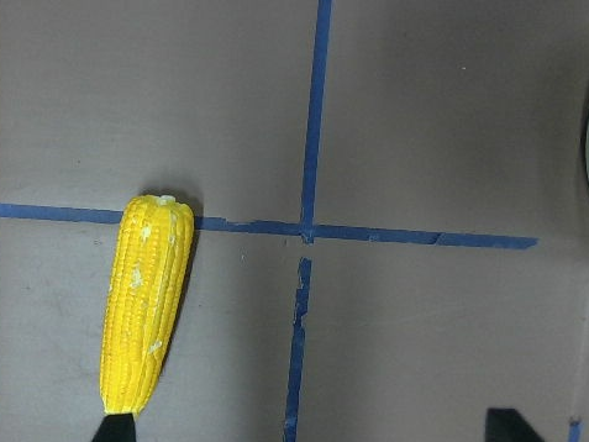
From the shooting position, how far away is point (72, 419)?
1.433 feet

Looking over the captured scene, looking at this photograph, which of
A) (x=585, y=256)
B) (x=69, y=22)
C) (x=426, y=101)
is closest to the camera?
(x=69, y=22)

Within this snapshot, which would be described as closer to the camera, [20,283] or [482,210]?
[20,283]

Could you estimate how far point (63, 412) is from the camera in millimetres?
435

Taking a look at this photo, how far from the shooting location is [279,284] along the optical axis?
443mm

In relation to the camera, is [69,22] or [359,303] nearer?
[69,22]

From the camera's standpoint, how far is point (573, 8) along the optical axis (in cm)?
44.3

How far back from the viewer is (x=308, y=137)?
431mm

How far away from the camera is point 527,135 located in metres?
0.451

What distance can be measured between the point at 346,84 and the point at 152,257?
0.190 m

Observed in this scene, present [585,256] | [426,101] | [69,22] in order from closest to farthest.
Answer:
[69,22]
[426,101]
[585,256]

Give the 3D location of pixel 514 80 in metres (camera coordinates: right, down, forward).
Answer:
(0.166, -0.106, 0.444)

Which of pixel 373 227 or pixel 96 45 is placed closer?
pixel 96 45

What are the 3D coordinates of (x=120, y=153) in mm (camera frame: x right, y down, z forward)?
(-128, -50, 416)

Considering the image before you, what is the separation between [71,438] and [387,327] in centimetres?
26.3

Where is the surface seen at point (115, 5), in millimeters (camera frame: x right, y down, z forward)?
(-128, -154, 402)

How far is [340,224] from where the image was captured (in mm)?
442

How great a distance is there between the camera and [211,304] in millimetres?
439

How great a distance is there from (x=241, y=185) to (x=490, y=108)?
0.199 metres

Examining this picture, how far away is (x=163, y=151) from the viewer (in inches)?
16.51

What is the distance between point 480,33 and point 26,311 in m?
0.400

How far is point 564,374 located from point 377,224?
203mm

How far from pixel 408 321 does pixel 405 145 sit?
139 mm
